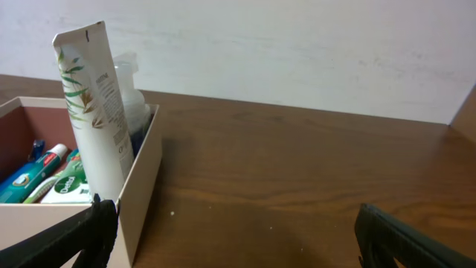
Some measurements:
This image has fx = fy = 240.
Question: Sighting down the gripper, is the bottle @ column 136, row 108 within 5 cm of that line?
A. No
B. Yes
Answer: A

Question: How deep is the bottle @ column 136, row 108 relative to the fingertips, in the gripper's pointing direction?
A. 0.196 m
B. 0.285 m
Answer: A

